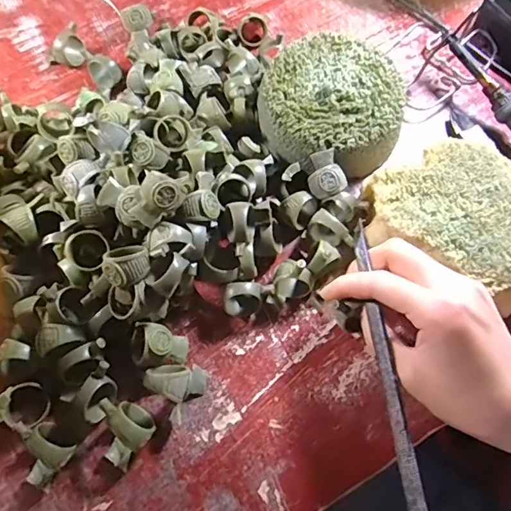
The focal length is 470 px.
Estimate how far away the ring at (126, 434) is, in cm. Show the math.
Endpoints: (124, 400), (124, 471)
True size ≈ 3.9 cm
Size in the image = 471 - 400 = 71 px
Distance = focal length * true size / size in the image = 470 * 3.9 / 71 = 25.8 cm
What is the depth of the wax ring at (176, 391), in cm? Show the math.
Endpoints: (142, 381), (208, 381)
True size ≈ 3.8 cm
Size in the image = 208 - 142 = 66 px
Distance = focal length * true size / size in the image = 470 * 3.8 / 66 = 27.1 cm
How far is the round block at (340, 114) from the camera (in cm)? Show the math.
Endpoints: (256, 103), (406, 103)
True size ≈ 11.2 cm
Size in the image = 406 - 256 = 150 px
Distance = focal length * true size / size in the image = 470 * 11.2 / 150 = 35.1 cm
